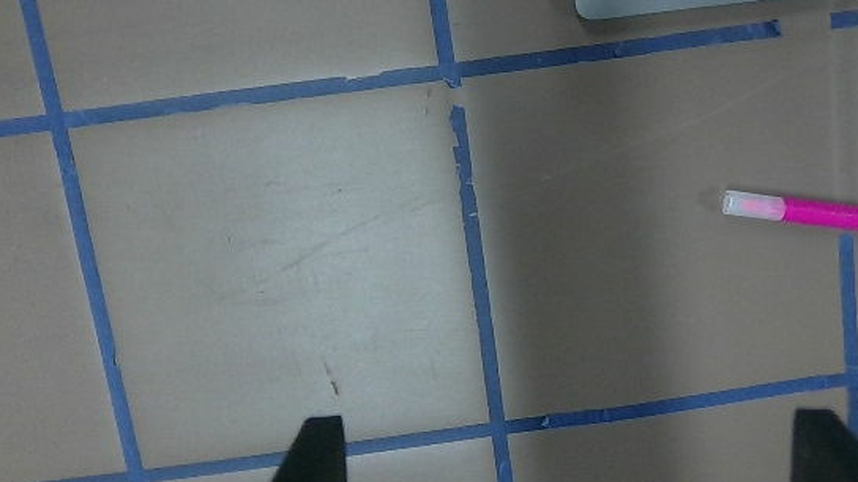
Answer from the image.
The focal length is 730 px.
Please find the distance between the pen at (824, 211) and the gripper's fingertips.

35.7 centimetres

